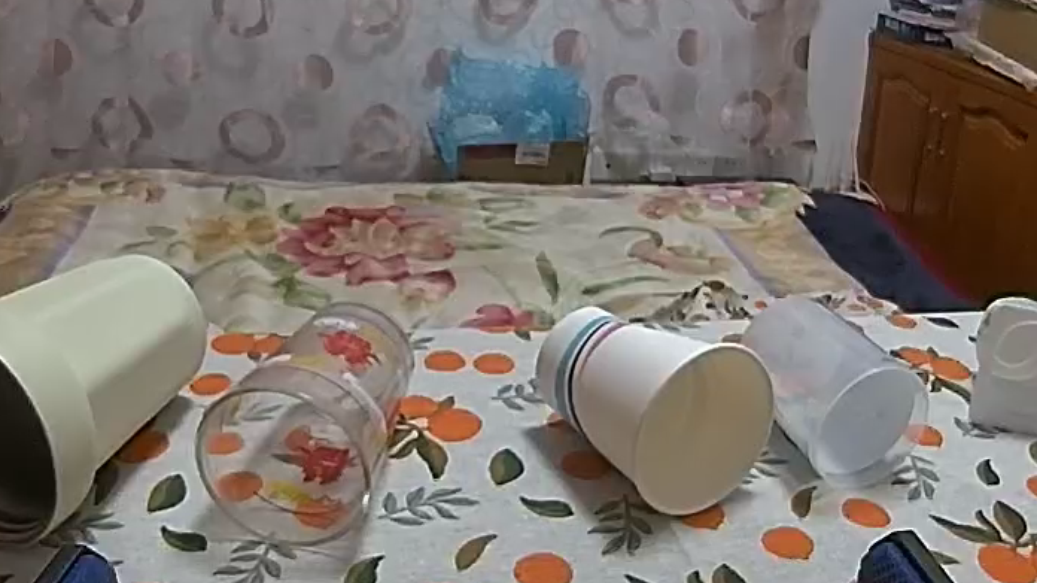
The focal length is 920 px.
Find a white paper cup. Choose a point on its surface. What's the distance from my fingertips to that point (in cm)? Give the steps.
Where the fingertips would meet: at (488, 529), depth ~ 13.1 cm
White paper cup: at (656, 407), depth ~ 32.3 cm
Ahead = object depth - fingertip depth = 32.3 - 13.1 = 19.2 cm
Right of the fingertips ~ 6.0 cm
Down from the fingertips ~ 0.7 cm
Total distance = sqrt(ahead**2 + right**2 + down**2) = sqrt(19.2**2 + 6.0**2 + 0.7**2) = 20.1 cm
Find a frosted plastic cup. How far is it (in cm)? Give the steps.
Position in the image: (835, 388)
Edges: (781, 432), (872, 341)
Apparent size = sqrt((872 - 781)**2 + (432 - 341)**2) = 129 px
Actual size ~ 5.4 cm
Distance from the camera = focal length * actual size / apparent size = 920 * 5.4 / 129 = 38.5 cm
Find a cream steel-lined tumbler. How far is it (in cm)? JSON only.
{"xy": [43, 388], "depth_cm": 28.4}
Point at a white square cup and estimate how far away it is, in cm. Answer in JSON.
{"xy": [1036, 367], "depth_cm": 39.3}
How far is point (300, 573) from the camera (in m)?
0.311
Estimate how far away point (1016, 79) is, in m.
1.665
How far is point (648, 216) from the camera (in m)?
1.500
